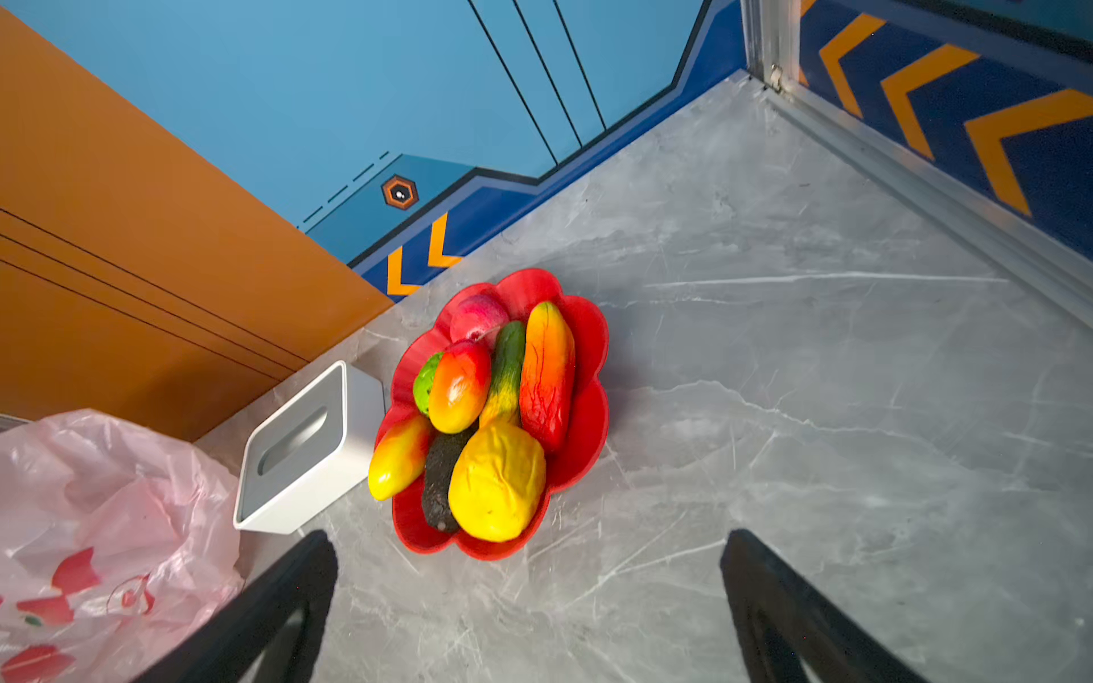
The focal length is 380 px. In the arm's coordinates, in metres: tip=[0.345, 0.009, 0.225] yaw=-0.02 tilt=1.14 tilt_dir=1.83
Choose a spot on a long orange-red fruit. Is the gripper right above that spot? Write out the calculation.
Long orange-red fruit: at (552, 349)
Spot straight below the gripper: (694, 584)
Offset right in the image: about -0.069 m
Offset up in the image: about 0.159 m
Image right, in the arm's axes = (cos(yaw), sin(yaw)) = (cos(-0.02), sin(-0.02)) = (1.000, -0.020)
Image up, in the arm's axes = (-sin(yaw), cos(yaw)) = (0.020, 1.000)
Move = offset right * image right + offset up * image up = -0.069 * (1.000, -0.020) + 0.159 * (0.020, 1.000) = (-0.066, 0.160) m
New position = tip + move = (0.345, 0.009) + (-0.066, 0.160) = (0.279, 0.169) m
Distance to move = sqrt((-0.066)^2 + 0.160^2) = 0.173 m
Lined up (within 0.02 m)? 0.173 >= 0.02, so no
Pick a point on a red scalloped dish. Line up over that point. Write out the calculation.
Red scalloped dish: at (529, 286)
Spot straight below the gripper: (694, 584)
Offset right in the image: about -0.097 m
Offset up in the image: about 0.242 m
Image right, in the arm's axes = (cos(yaw), sin(yaw)) = (cos(-0.02), sin(-0.02)) = (1.000, -0.020)
Image up, in the arm's axes = (-sin(yaw), cos(yaw)) = (0.020, 1.000)
Move = offset right * image right + offset up * image up = -0.097 * (1.000, -0.020) + 0.242 * (0.020, 1.000) = (-0.092, 0.244) m
New position = tip + move = (0.345, 0.009) + (-0.092, 0.244) = (0.253, 0.253) m
Distance to move = sqrt((-0.092)^2 + 0.244^2) = 0.261 m
Lined up to begin with (within 0.02 m)? 0.261 >= 0.02, so no
